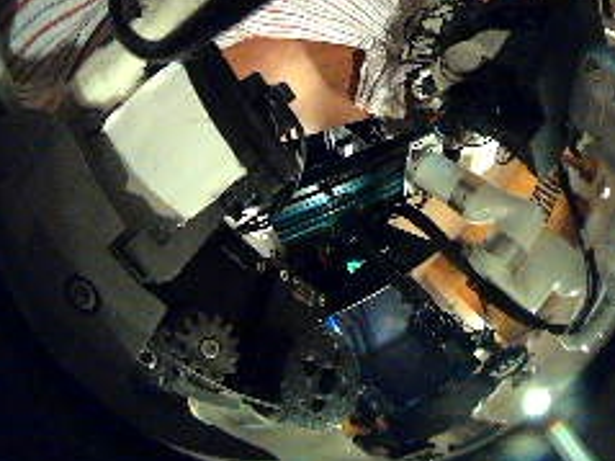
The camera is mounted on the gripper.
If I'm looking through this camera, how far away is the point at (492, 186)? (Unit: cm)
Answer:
29.6 cm
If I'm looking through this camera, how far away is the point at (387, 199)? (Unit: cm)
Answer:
47.8 cm
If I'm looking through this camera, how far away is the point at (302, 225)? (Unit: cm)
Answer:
43.1 cm
